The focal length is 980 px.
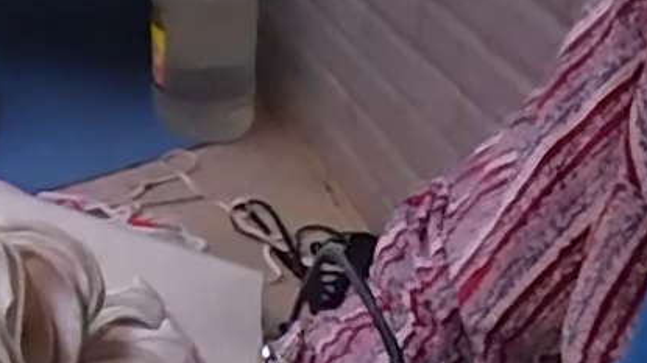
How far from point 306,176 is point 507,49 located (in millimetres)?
462

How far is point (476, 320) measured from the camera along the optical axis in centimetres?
35.2

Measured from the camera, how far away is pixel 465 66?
1.061 m

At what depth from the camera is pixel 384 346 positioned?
366 millimetres

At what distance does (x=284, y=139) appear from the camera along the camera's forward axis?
1.587 m

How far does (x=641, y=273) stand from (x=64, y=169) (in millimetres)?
1256

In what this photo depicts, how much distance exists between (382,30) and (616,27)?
1.138 meters

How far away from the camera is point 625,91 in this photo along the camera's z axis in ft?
0.969

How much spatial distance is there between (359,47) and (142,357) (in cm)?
68.2

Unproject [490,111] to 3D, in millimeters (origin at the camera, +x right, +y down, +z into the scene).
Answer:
(177, -75, 1064)

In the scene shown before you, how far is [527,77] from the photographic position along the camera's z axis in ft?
3.523

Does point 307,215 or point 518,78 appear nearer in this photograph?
point 518,78

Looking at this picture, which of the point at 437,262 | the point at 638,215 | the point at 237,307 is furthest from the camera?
the point at 237,307

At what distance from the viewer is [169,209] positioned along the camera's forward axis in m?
1.351

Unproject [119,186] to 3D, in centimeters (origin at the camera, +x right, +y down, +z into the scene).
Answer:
(-29.3, 0.7, 138.8)

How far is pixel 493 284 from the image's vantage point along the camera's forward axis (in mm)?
341

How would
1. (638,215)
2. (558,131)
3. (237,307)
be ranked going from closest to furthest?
(638,215) < (558,131) < (237,307)

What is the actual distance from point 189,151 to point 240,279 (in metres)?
0.407

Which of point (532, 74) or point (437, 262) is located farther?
point (532, 74)

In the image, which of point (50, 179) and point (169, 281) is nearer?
point (169, 281)

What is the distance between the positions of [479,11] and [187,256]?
17.79 inches

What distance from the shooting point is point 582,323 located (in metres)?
0.304

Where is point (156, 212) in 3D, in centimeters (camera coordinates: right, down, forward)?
(-23.1, 4.3, 134.2)
